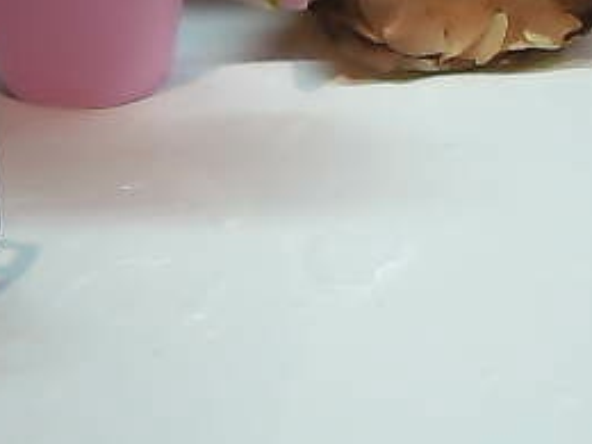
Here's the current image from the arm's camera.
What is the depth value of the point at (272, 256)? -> 41cm.
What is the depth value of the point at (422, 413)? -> 33cm.
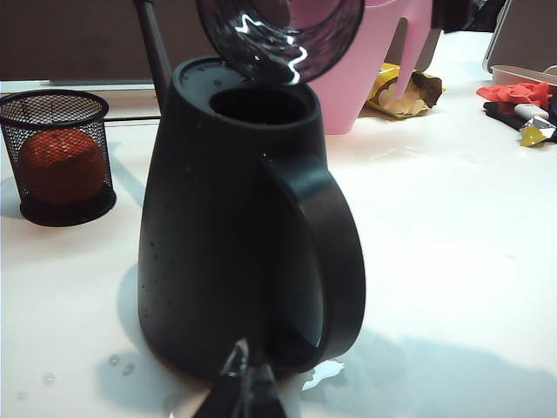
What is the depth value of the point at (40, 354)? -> 26cm.
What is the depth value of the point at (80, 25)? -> 59cm.
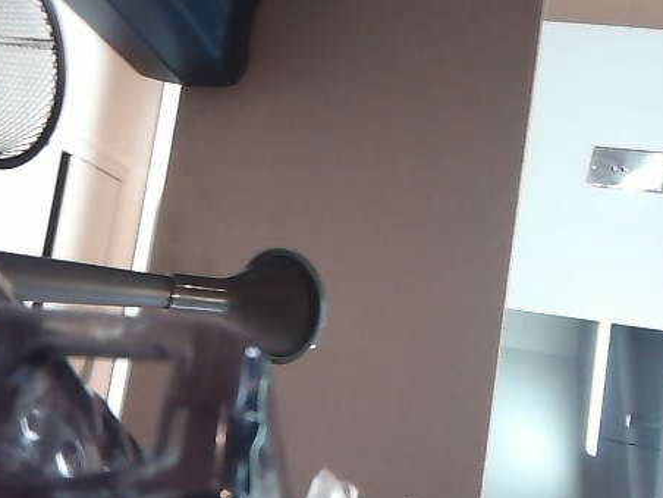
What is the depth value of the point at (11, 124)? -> 32cm.
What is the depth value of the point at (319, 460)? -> 56cm.
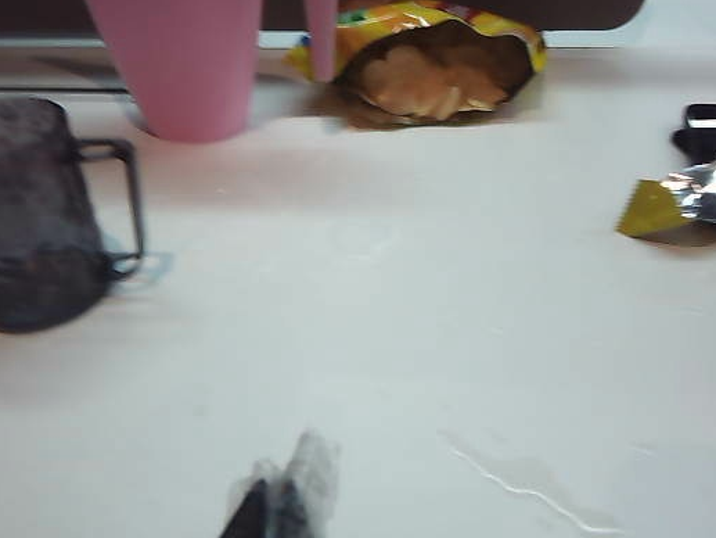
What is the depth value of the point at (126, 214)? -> 42cm.
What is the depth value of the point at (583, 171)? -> 46cm.
